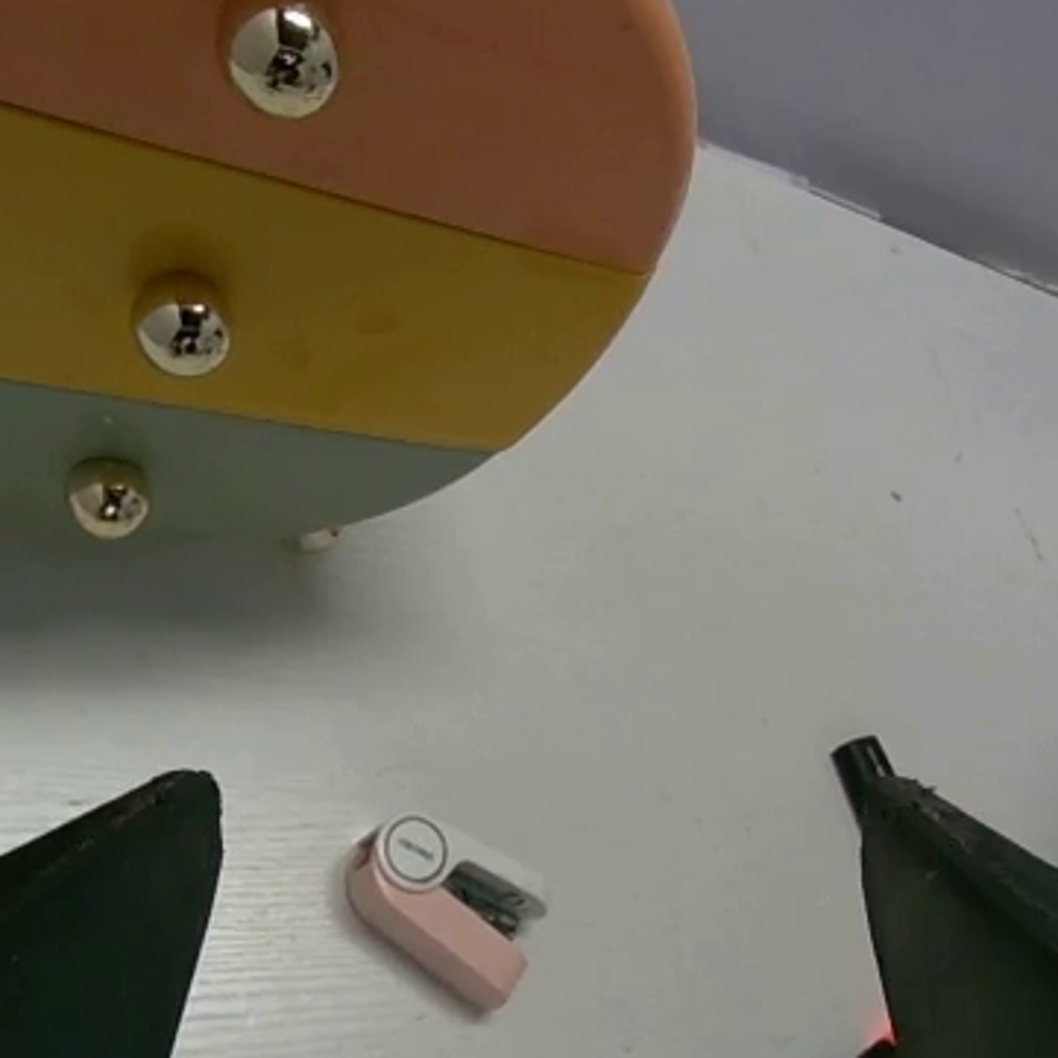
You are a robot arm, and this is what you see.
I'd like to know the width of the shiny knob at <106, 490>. Roughly 0.8 in
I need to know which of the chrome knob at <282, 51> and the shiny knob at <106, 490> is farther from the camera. The shiny knob
